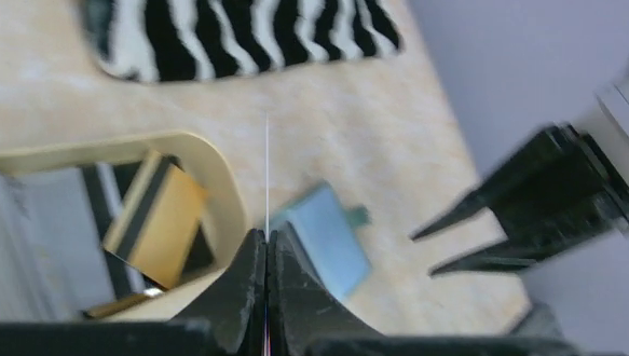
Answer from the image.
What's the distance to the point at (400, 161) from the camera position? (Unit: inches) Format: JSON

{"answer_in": 24.7}

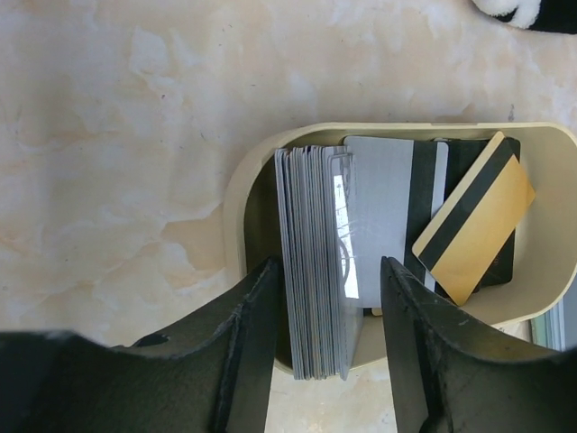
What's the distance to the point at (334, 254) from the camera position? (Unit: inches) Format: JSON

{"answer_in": 5.3}

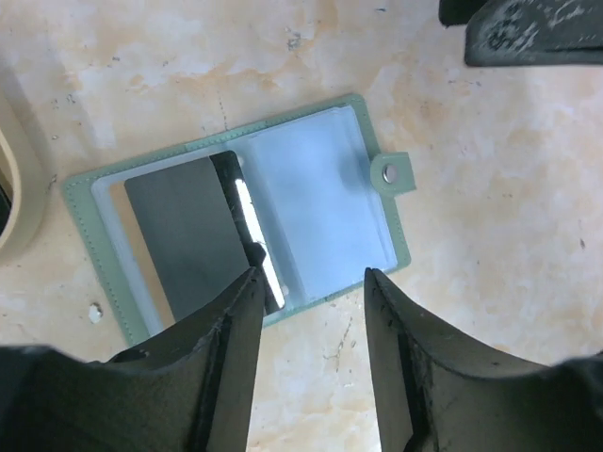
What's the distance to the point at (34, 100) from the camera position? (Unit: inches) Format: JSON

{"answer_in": 7.3}

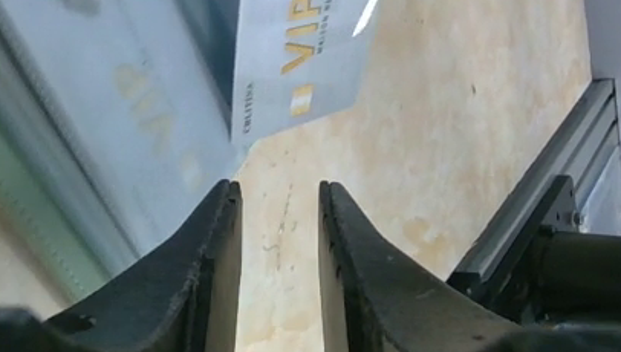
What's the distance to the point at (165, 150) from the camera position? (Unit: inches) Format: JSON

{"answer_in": 7.1}

